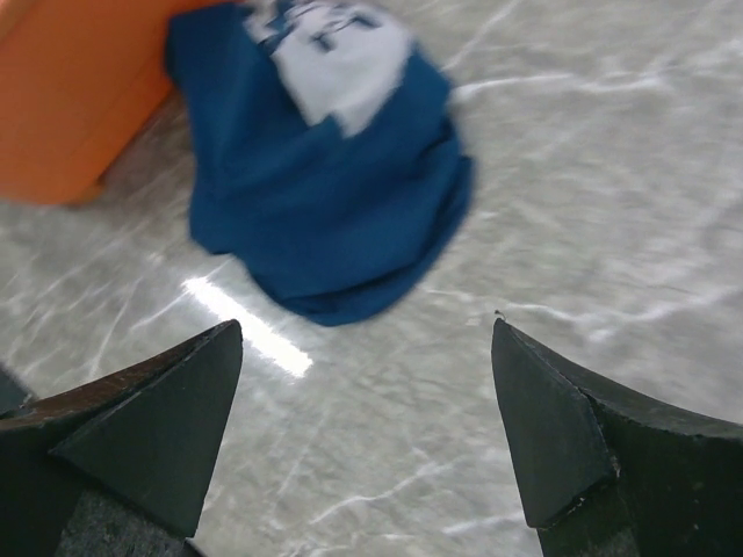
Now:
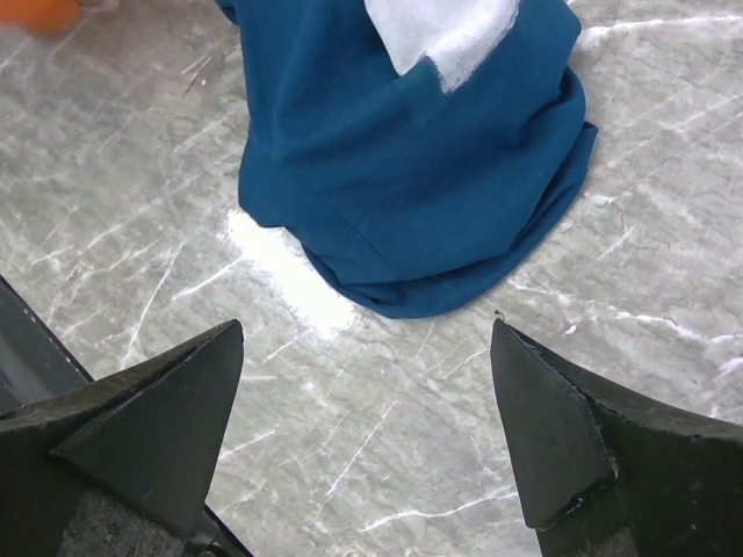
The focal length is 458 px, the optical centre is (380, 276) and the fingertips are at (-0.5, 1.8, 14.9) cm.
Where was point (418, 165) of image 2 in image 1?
[335, 194]
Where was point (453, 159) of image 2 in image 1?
[362, 189]
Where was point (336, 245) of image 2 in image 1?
[275, 265]
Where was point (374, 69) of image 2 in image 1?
[291, 124]
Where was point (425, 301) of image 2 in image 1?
[353, 308]
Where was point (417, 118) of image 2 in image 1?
[329, 158]
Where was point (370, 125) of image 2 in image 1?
[293, 165]
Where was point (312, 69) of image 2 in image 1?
[245, 125]
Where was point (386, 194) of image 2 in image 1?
[311, 219]
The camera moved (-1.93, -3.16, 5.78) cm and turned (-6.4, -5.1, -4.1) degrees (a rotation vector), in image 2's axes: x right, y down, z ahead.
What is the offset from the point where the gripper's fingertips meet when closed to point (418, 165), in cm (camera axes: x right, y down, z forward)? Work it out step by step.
Match in image 1: (335, 194)
Lens distortion: small
With the camera's turn undone = (335, 194) rotated by (6.4, 5.1, 4.1) degrees = (383, 139)
Disparity in x = 383 - 418 = -35 px
Pixels from centre = 383 - 380 = 3 px
Depth = (focal length * move right - pixels from centre * move ahead) / disparity = (458 * (-1.93) - 3 * 5.78) / (-35) = (-883.94 - 17.34) / (-35) = -901.28 / (-35) = 25.8 cm
Right of the camera = (x - centre x) * depth / focal length = (418 - 380) * 25.8 / 458 = 2.1 cm
Down from the camera = (y - centre y) * depth / focal length = (165 - 276) * 25.8 / 458 = -6.3 cm
From the fingertips = (right, down, depth) - fingertips = (2.1, -6.3, 25.8) - (-0.5, 1.8, 14.9) = (2.6, -8.1, 10.9) cm
Between the fingers? no
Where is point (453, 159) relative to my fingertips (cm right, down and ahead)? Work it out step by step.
Match in image 1: (362, 189)
Lens distortion: small
With the camera's turn undone = (362, 189) rotated by (6.4, 5.1, 4.1) degrees = (411, 135)
Disparity in x = 411 - 453 = -42 px
Pixels from centre = 411 - 380 = 31 px
Depth = (focal length * move right - pixels from centre * move ahead) / disparity = (458 * (-1.93) - 31 * 5.78) / (-42) = (-883.94 - 179.18) / (-42) = -1063.12 / (-42) = 25.3 cm
Right of the camera = (x - centre x) * depth / focal length = (453 - 380) * 25.3 / 458 = 4.0 cm
Down from the camera = (y - centre y) * depth / focal length = (159 - 276) * 25.3 / 458 = -6.5 cm
From the fingertips = (right, down, depth) - fingertips = (4.0, -6.5, 25.3) - (-0.5, 1.8, 14.9) = (4.5, -8.3, 10.4) cm
Between the fingers? no
